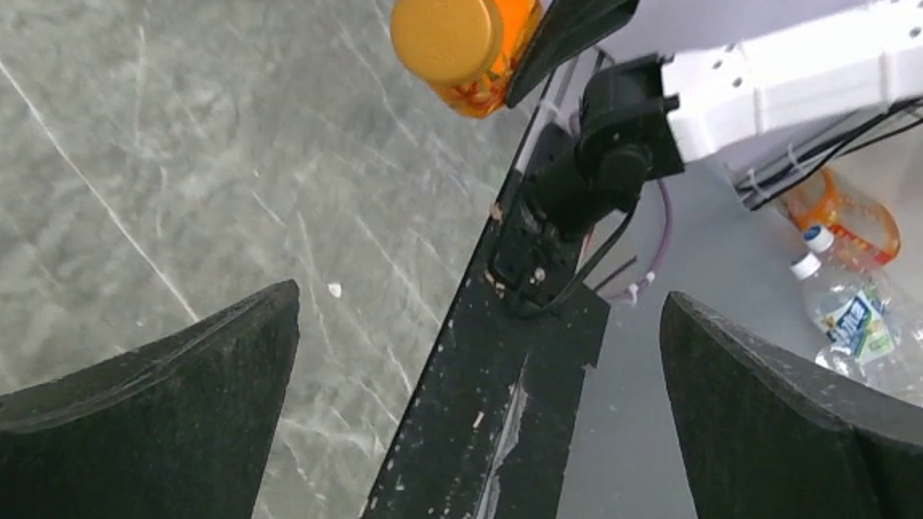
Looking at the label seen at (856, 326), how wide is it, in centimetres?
5.3 cm wide.
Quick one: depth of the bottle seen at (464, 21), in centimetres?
The bottle seen at (464, 21) sits about 22.9 cm away.
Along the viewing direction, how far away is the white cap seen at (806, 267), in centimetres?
I'd say 71.1 cm.
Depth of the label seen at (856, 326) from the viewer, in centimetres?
The label seen at (856, 326) sits about 68.3 cm away.
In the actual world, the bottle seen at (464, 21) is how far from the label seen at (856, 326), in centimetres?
63.2 cm
